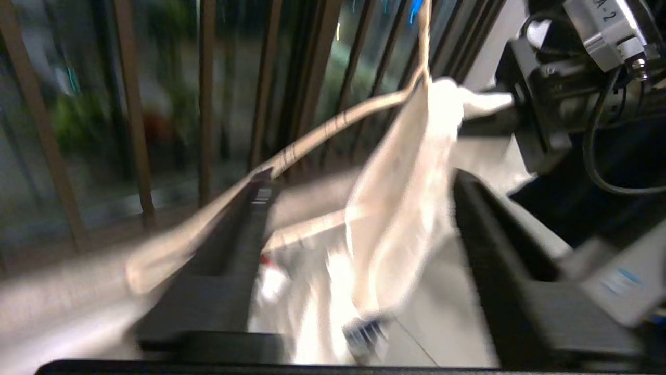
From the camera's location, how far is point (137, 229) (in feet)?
2.507

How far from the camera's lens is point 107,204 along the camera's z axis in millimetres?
684

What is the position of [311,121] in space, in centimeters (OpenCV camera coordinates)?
(-6.0, -18.3, 89.0)

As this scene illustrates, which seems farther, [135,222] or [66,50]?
[135,222]

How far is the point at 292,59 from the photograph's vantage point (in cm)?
76.7

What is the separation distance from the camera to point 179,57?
0.587m

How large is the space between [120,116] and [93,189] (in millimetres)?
163

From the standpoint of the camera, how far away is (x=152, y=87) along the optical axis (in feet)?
1.944

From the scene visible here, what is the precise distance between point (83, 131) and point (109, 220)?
0.225 metres

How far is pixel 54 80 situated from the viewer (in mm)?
492

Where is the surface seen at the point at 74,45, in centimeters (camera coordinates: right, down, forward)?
(-37.2, -20.9, 48.1)

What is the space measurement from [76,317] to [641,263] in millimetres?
1721

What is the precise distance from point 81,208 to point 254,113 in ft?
1.291

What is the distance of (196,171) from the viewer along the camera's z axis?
77.2cm

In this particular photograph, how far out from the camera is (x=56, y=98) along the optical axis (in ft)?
1.668

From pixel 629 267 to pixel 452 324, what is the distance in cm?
71.5

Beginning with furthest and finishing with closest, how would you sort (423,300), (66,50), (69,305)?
(423,300) > (69,305) > (66,50)

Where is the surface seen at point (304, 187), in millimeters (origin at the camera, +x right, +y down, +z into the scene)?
(-93, -11, 1052)

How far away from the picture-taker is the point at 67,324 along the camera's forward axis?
2.169ft

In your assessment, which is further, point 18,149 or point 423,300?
point 423,300

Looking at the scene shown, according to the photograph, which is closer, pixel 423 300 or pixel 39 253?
pixel 39 253

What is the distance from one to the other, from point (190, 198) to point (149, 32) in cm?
39.2

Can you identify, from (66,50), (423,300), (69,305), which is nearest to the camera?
(66,50)
